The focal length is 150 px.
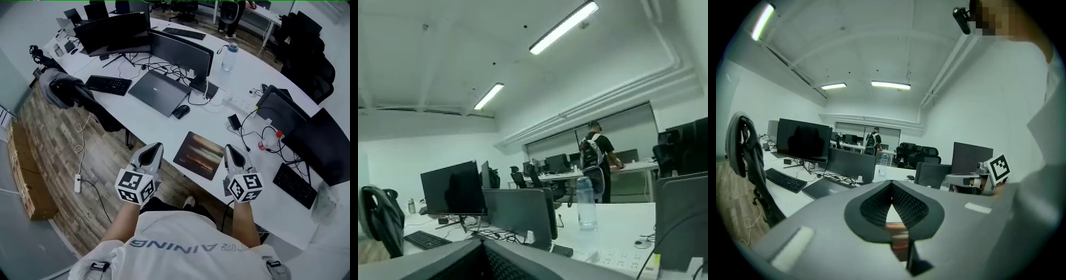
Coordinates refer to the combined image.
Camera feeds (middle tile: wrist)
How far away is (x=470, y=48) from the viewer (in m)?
2.641

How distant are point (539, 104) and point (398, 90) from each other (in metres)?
3.634

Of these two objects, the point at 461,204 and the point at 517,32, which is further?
the point at 517,32

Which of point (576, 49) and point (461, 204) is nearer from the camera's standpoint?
point (461, 204)

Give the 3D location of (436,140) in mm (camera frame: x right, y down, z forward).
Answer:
(-2664, -55, 3773)

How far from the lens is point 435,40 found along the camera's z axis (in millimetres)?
1974

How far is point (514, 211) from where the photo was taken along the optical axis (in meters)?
0.731

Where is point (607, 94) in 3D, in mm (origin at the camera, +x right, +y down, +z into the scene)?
(1302, -792, 2730)

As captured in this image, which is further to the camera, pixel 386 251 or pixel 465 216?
pixel 386 251

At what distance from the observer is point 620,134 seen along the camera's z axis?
3214mm

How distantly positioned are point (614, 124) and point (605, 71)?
1.056m

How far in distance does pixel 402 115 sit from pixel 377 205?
4.043 meters

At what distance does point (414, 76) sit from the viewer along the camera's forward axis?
2.674 metres

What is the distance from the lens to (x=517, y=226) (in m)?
0.716

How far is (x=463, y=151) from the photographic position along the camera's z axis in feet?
13.978

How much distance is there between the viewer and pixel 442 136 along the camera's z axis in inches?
155.69

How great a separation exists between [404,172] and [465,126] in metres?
2.348
